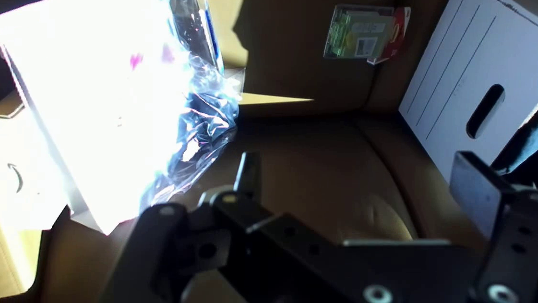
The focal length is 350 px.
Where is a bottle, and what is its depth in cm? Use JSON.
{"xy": [191, 28], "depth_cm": 45.5}
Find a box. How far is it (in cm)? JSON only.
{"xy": [515, 34], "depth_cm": 50.1}
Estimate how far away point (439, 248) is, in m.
0.096
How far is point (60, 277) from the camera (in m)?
0.438
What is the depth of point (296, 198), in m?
0.609
